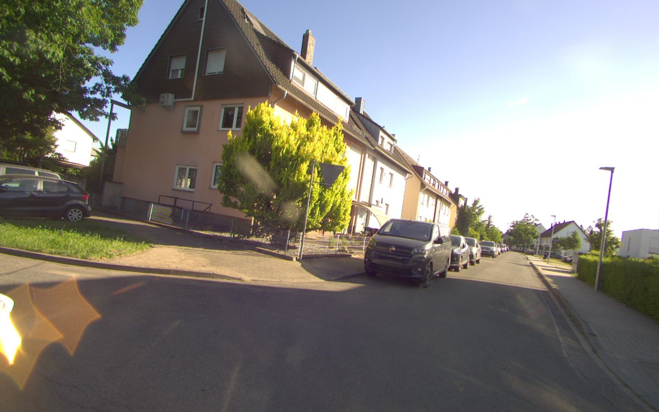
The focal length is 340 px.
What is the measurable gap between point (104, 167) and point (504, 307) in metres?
25.0

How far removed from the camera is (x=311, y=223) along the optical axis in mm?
10985

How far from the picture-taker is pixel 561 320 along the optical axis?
26.7 ft

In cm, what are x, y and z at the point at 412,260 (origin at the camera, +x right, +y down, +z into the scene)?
(220, 117, 914)

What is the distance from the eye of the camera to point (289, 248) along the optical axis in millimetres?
12593

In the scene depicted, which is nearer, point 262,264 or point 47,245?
point 47,245

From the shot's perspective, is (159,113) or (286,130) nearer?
(286,130)

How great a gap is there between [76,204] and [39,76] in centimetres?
632

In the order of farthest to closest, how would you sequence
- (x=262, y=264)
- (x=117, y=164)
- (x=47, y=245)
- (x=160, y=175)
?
(x=117, y=164) → (x=160, y=175) → (x=262, y=264) → (x=47, y=245)

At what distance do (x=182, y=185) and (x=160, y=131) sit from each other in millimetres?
3573

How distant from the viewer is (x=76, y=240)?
832 centimetres

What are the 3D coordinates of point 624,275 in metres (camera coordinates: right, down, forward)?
(10.77, 2.12, 12.45)

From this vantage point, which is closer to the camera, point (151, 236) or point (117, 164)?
point (151, 236)

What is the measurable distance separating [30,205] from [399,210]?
2795 centimetres

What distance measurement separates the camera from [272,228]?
440 inches

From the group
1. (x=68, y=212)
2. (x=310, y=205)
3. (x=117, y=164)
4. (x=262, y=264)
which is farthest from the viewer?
(x=117, y=164)

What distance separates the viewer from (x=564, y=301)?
10527 millimetres

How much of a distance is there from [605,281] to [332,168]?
13732 mm

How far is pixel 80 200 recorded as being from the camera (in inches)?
468

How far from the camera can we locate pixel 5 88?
15.6m

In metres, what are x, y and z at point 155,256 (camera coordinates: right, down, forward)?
(-4.14, 0.94, 7.97)

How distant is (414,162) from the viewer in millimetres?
51598

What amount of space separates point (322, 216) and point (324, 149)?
2642 mm
